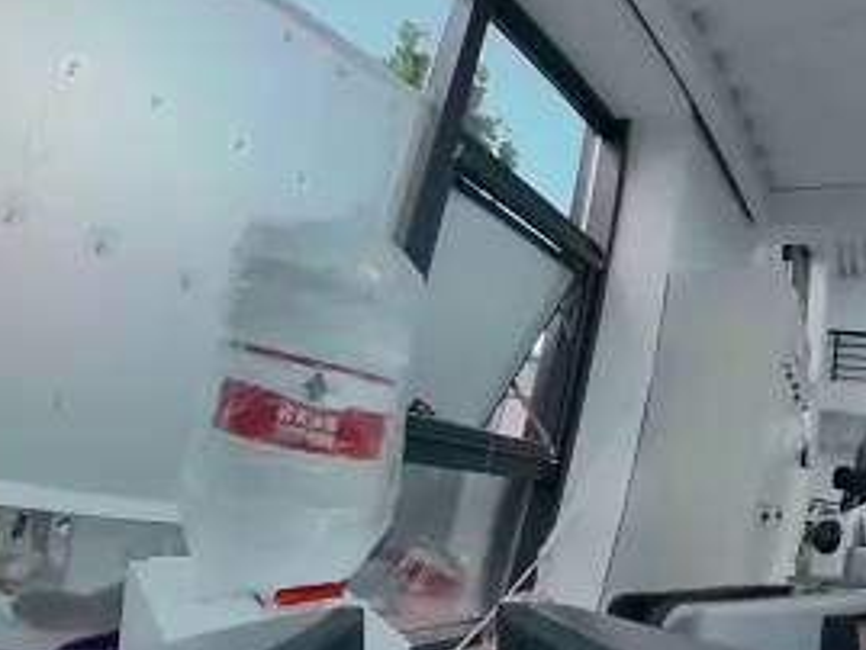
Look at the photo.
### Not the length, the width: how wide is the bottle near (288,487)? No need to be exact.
Just about 22 cm.

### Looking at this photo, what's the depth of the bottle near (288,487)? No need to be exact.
Maybe 50 cm.

